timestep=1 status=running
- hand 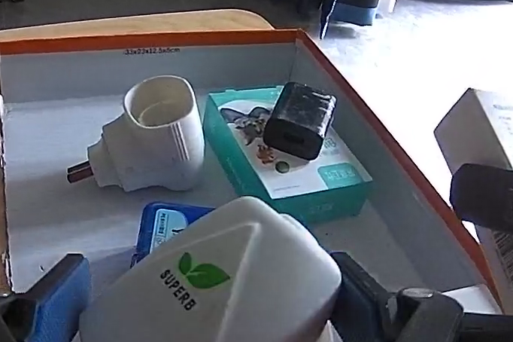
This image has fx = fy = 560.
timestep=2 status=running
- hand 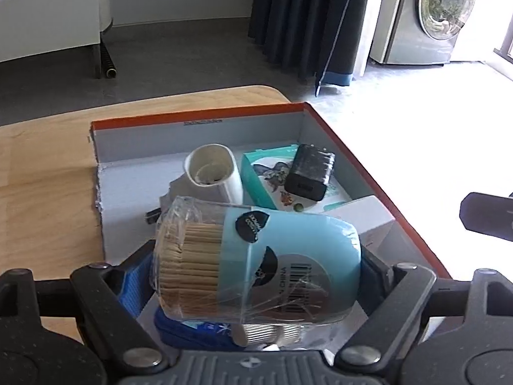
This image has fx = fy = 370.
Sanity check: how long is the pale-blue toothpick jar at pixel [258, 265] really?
I make the pale-blue toothpick jar at pixel [258, 265] about 6.4 centimeters.
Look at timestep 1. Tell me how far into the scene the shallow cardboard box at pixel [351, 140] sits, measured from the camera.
It's about 35.1 centimeters away.
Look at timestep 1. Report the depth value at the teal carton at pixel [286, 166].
Roughly 30.9 centimeters from the viewpoint.
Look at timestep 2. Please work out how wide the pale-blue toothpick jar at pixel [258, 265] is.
I'd say 3.8 centimeters.
